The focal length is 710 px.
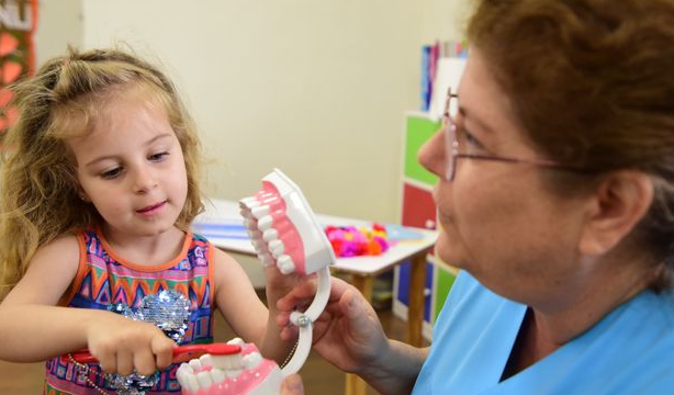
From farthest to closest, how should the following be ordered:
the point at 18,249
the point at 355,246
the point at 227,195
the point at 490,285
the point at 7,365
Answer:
the point at 227,195
the point at 7,365
the point at 355,246
the point at 18,249
the point at 490,285

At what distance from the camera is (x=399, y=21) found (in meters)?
3.70

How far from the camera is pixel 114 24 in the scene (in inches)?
128

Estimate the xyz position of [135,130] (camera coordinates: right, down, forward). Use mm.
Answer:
(-301, -101, 1084)

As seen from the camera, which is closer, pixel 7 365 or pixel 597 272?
pixel 597 272

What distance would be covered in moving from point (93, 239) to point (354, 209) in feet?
9.02

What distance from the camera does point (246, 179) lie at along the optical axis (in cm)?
361

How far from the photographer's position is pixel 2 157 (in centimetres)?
120

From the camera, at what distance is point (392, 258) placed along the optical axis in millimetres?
2359

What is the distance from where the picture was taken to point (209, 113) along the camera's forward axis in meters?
3.51

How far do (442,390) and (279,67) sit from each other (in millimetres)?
2817

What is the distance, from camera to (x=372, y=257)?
2.37 m

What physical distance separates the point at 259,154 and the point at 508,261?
9.63 feet

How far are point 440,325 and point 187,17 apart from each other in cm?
262

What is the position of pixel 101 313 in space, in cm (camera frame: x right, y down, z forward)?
(-32, 16, 97)

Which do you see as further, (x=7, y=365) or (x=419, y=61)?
(x=419, y=61)

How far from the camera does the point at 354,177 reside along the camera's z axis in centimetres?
381

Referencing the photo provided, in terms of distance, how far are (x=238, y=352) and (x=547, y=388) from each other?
37 cm

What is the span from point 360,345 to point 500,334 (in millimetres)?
228

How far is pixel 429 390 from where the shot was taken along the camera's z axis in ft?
3.29

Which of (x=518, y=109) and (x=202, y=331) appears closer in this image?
(x=518, y=109)

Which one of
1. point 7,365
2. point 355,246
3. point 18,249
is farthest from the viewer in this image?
point 7,365

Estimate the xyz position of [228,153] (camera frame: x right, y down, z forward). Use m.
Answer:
(-0.53, -0.22, 3.57)
